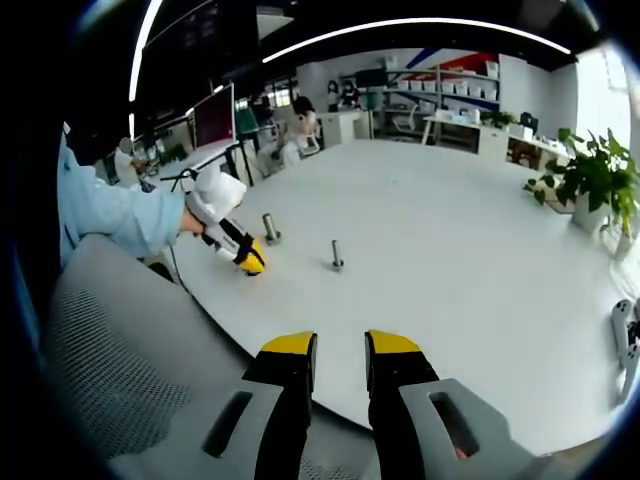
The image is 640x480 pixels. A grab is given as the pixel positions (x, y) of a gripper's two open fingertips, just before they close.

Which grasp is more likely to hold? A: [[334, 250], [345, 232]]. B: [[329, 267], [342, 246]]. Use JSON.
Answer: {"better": "B", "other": "misses"}

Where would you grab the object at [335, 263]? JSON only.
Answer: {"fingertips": [[328, 250], [346, 262]]}

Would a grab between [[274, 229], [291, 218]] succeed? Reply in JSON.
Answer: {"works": false, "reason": "slips"}

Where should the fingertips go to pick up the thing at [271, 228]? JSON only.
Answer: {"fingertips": [[260, 231], [279, 224]]}

